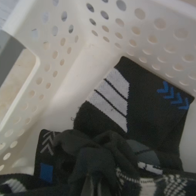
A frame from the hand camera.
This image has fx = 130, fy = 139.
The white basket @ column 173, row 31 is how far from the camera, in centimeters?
8.7 centimeters
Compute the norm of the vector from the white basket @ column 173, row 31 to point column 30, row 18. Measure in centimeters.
9.8 centimeters
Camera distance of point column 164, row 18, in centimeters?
8.3 centimeters
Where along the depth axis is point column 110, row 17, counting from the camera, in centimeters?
10.8 centimeters
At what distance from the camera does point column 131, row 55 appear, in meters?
0.137 meters
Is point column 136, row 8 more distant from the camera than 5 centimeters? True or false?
True
